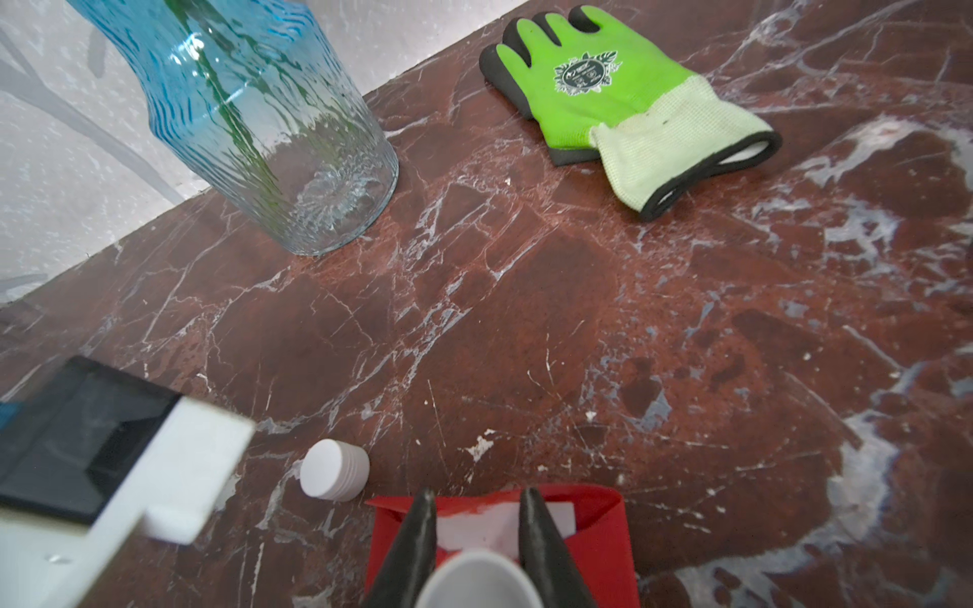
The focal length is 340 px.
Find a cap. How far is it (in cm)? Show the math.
Pixel: (334, 469)
Edge pixels: (301, 463), (367, 479)
Size in the image = sqrt((367 - 301)^2 + (479 - 463)^2) = 68 px
Physical size ≈ 3.2 cm
Depth = focal length * physical size / size in the image = 340 * 3.2 / 68 = 16.0 cm
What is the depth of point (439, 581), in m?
0.06
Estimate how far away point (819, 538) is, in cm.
10.9
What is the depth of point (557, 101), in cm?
23.3
